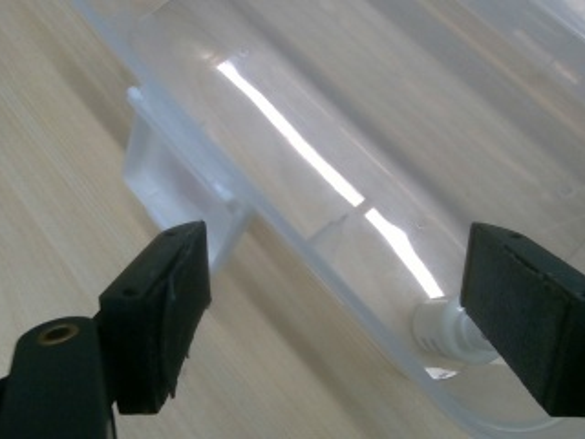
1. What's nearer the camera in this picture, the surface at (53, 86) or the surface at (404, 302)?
surface at (404, 302)
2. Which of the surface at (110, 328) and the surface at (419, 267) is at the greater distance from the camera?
surface at (419, 267)
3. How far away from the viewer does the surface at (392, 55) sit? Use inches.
10.4
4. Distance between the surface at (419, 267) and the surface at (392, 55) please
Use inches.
5.6
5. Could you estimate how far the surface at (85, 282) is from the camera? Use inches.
9.3
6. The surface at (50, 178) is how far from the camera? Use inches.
10.0
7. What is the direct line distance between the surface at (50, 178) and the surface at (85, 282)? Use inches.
2.9
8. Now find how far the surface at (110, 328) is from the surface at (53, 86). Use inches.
10.4
